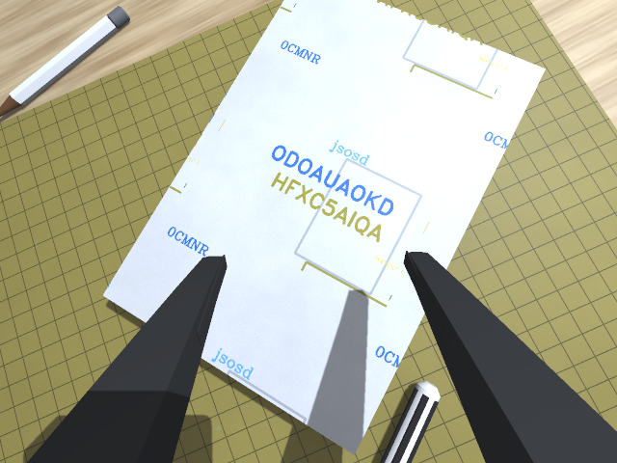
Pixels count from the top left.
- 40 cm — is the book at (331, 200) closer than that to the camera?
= yep
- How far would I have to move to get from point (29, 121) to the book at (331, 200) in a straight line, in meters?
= 0.201
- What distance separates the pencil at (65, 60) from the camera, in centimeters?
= 19.0
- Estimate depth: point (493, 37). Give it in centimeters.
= 17.8
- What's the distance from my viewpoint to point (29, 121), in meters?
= 0.192
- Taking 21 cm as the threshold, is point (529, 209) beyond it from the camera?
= nope
